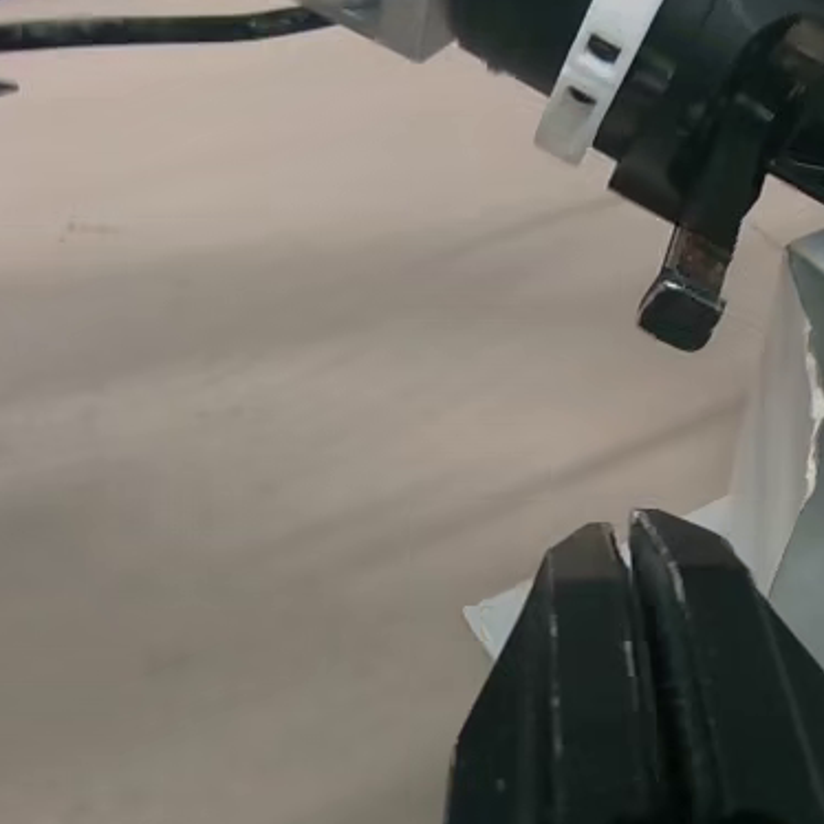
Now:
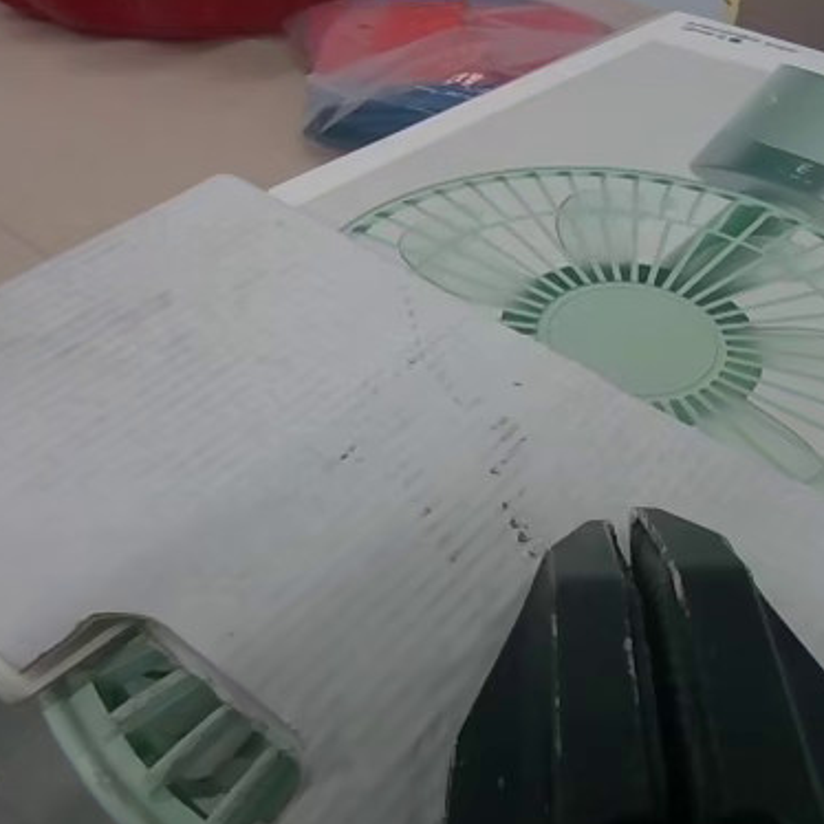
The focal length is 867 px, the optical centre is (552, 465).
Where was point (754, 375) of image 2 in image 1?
out of view
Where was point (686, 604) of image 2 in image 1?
on the gripper
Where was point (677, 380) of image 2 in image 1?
out of view
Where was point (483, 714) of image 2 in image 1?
on the gripper
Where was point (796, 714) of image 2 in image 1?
on the gripper
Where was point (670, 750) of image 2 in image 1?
on the gripper
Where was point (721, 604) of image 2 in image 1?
on the gripper
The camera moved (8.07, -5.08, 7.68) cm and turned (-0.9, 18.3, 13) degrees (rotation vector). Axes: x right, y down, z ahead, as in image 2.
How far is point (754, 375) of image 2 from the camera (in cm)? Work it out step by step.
In image 1: out of view, so can't triangulate
Depth by eye: about 13.3 cm
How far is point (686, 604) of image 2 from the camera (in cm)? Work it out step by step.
In image 1: it moves with the camera, so can't triangulate
Depth by eye: about 7.6 cm
